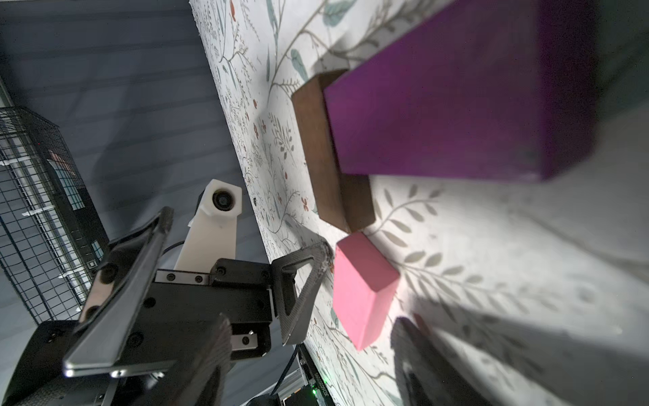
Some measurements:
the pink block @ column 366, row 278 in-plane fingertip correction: right 2.1 centimetres, then up 1.9 centimetres
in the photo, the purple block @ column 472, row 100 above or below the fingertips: above
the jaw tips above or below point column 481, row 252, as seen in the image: below
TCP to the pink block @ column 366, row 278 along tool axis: 0.8 centimetres
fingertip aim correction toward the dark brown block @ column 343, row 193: right 1.1 centimetres, then up 4.9 centimetres
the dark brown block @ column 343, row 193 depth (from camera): 9.2 centimetres
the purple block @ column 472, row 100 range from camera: 3.8 centimetres
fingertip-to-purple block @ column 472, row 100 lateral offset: right 2.6 centimetres
